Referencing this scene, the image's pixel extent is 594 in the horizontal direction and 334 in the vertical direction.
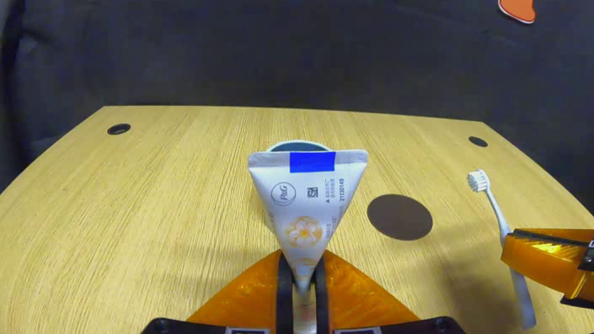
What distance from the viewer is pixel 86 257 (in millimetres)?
232

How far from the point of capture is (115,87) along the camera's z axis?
560 millimetres

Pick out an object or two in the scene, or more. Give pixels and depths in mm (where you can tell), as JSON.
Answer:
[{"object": "white toothpaste tube", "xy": [308, 201], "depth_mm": 114}, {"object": "toothbrush", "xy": [501, 235]}, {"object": "blue-grey cup", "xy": [299, 146]}, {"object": "coaster", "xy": [399, 216], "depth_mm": 342}]

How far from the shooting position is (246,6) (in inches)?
18.29

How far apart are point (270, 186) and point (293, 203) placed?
13 mm

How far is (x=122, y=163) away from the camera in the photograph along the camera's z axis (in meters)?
0.398

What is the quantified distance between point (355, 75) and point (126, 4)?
0.590 m

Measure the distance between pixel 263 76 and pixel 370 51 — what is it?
0.834 feet

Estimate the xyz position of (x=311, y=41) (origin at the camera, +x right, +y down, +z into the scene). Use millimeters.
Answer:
(30, -309, 527)

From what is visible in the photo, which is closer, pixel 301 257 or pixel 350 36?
pixel 301 257

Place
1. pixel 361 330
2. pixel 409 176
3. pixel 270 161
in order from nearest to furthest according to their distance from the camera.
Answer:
1. pixel 361 330
2. pixel 270 161
3. pixel 409 176

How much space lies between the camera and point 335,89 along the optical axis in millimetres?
605

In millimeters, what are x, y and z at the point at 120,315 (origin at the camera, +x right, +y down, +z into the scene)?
(-176, 173, 186)

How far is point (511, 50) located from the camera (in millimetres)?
496

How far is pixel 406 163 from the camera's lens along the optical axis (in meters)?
0.455

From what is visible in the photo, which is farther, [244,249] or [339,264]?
[244,249]

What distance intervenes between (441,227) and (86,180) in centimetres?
54.9

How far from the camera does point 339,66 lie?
0.566 metres
